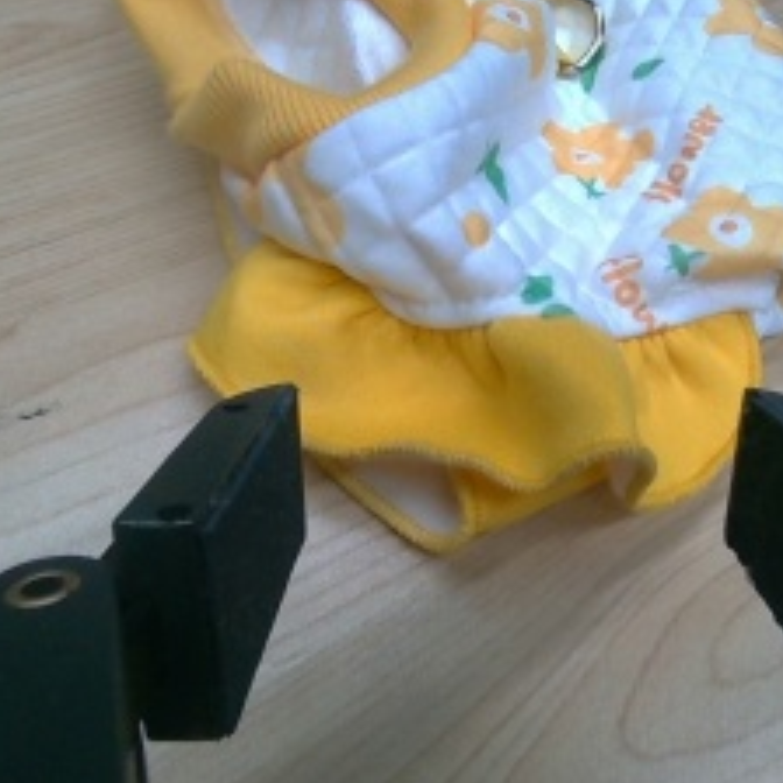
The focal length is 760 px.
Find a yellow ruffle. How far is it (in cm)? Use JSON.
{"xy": [466, 424], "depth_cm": 13.7}
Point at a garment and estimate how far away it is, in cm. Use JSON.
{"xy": [529, 239], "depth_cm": 15.3}
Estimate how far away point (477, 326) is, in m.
0.142
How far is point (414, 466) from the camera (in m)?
0.140
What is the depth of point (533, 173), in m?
0.170
